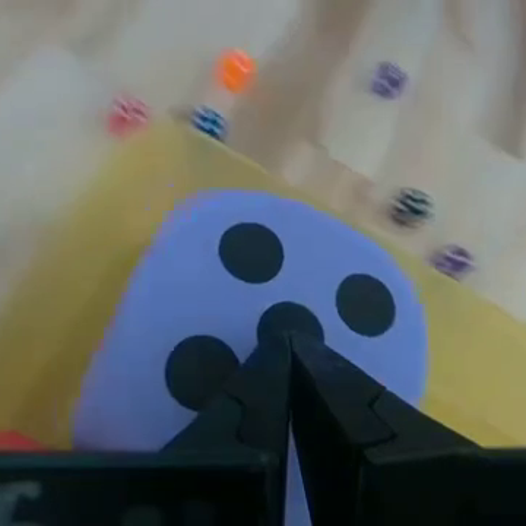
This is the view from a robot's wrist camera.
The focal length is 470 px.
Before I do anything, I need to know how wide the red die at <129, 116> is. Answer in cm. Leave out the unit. 1.8
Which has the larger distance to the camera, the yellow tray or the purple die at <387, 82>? purple die
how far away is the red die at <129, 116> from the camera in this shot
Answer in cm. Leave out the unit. 21.6
